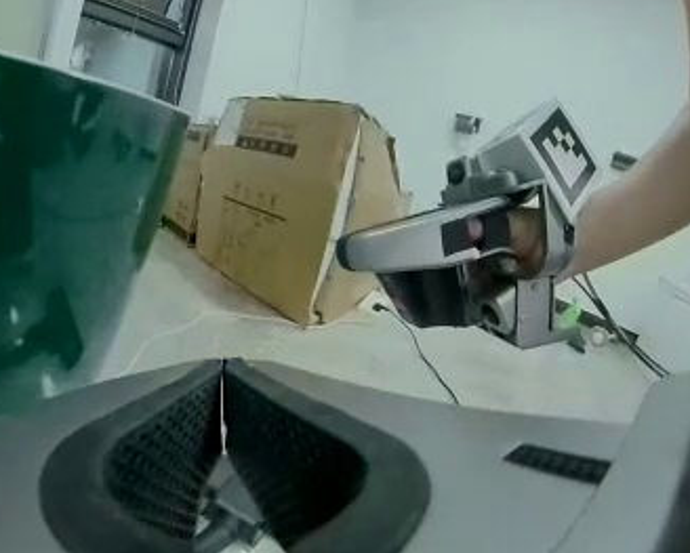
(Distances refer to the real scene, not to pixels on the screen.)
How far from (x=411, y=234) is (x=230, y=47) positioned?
194.7 cm

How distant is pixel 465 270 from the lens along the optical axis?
0.807 ft

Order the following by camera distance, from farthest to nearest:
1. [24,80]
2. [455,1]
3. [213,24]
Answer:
[455,1] > [213,24] > [24,80]

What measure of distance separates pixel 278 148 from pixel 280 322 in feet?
1.79

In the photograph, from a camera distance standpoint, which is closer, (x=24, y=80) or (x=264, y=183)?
(x=24, y=80)

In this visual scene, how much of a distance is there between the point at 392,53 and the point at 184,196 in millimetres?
2270

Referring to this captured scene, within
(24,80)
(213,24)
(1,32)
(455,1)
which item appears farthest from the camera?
(455,1)

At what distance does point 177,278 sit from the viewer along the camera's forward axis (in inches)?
38.77

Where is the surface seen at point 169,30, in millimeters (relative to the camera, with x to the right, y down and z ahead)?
(-931, -1450, 1297)

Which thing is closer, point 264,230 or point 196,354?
point 196,354

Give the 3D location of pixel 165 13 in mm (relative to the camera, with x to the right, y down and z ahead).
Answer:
(-926, -1523, 1219)

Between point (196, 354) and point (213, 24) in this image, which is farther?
point (213, 24)

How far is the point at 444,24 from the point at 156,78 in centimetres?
230.5

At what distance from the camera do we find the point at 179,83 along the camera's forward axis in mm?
1510

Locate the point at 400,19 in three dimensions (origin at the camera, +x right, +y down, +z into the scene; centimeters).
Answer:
(65.4, -211.6, 230.7)

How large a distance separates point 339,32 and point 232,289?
243.2 centimetres

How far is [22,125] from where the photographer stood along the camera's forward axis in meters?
0.11

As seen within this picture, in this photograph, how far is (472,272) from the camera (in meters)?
0.25

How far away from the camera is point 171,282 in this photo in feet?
3.11

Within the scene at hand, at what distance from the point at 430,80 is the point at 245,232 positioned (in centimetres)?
221.0

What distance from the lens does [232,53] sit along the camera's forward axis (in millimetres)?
1510

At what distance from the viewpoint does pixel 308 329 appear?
1.02 meters

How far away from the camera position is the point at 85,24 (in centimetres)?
88.4
